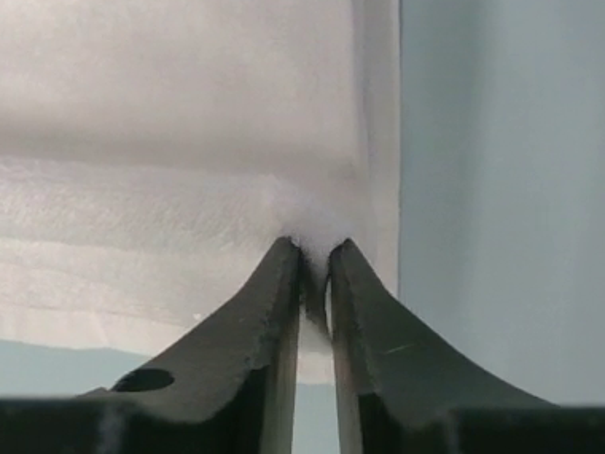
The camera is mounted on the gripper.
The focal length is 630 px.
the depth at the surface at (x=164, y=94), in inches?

I'd estimate 8.2 inches.

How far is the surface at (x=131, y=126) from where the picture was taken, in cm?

I'd say 21.3 centimetres.

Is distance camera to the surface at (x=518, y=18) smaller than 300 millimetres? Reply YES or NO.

YES

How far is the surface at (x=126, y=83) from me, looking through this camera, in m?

Looks like 0.208 metres.

